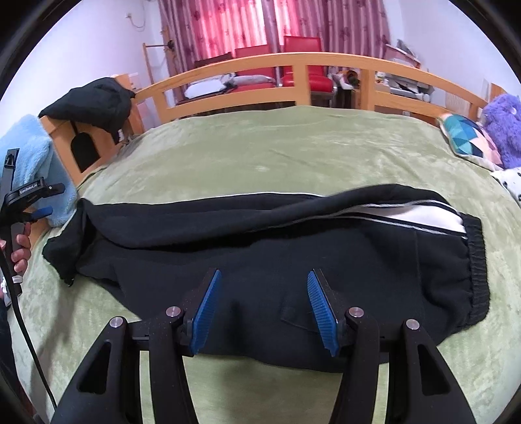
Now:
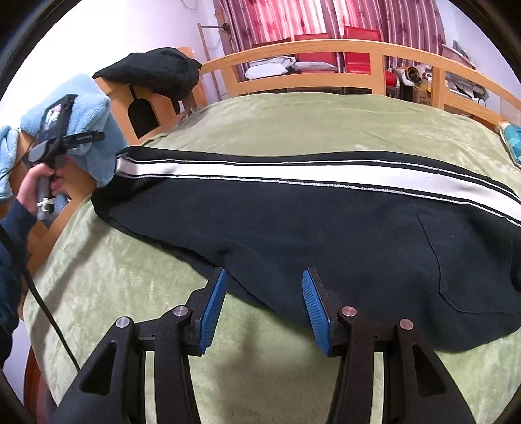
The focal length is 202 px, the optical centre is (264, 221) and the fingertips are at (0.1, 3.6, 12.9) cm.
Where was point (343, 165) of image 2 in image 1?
[223, 198]
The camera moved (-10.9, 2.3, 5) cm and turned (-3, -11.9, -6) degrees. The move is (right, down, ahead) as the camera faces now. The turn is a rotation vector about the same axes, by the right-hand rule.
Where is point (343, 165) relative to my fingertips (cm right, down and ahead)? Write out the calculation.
In image 1: (223, 198)
Lens distortion: too large to triangulate
Estimated depth: about 27.0 cm
Right of the camera: about 11.4 cm
Down from the camera: about -8.2 cm
From the fingertips = (right, down, depth) - fingertips = (11.4, -8.2, 27.0) - (0.1, 3.6, 12.9) = (11.3, -11.8, 14.1) cm
Between the fingers? no
